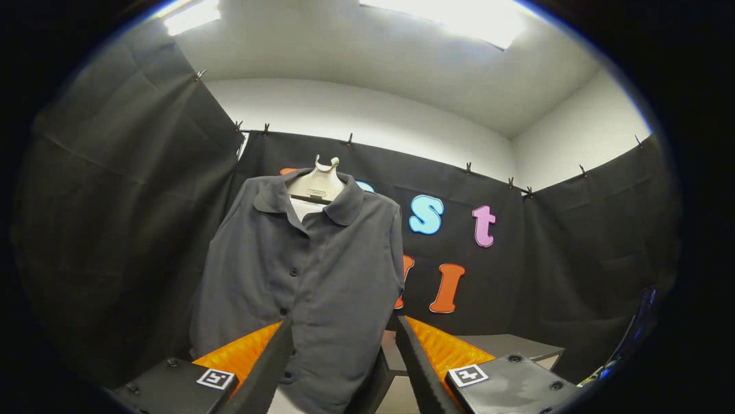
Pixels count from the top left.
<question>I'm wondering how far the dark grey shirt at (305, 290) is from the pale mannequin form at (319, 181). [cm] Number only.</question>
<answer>31.6</answer>
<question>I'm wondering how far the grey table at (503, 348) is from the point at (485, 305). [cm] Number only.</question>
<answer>74.3</answer>
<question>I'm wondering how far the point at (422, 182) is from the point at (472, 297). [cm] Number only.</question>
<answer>86.8</answer>
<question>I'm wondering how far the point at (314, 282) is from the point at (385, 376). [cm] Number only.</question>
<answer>27.4</answer>
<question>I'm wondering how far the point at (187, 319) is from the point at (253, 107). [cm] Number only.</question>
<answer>262.7</answer>
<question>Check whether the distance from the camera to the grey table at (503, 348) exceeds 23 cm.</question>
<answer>Yes.</answer>
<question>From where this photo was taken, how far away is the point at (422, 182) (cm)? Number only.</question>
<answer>139.7</answer>
